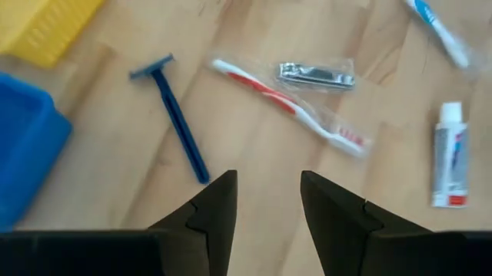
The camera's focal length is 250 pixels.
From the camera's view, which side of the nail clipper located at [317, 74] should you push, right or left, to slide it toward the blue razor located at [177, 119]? Right
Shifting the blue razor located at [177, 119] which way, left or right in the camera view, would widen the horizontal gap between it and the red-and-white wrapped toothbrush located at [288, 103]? Left
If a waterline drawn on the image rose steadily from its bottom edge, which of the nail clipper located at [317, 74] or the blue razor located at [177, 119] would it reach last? The nail clipper
